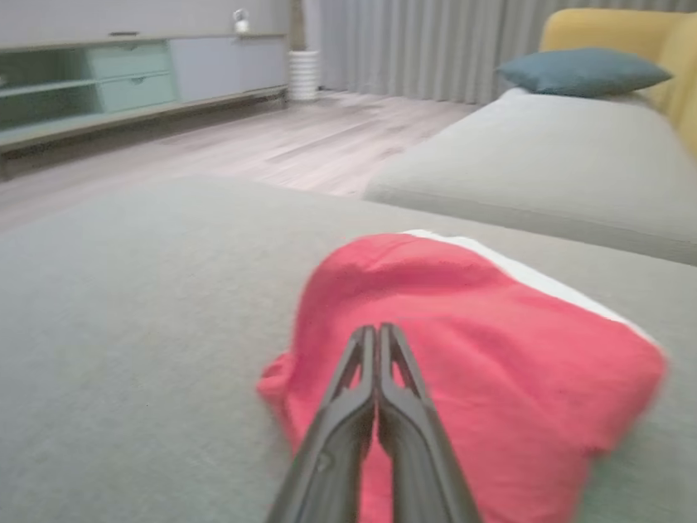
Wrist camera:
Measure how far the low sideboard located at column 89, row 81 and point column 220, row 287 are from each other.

220.4cm

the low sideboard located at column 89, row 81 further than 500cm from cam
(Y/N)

N

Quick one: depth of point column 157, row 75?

230.8cm

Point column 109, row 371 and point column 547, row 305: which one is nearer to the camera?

point column 547, row 305

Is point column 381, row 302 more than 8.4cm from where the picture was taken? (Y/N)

Y

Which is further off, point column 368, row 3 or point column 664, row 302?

point column 368, row 3

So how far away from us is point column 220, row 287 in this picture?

31.2cm

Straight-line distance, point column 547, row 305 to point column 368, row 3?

424.9cm

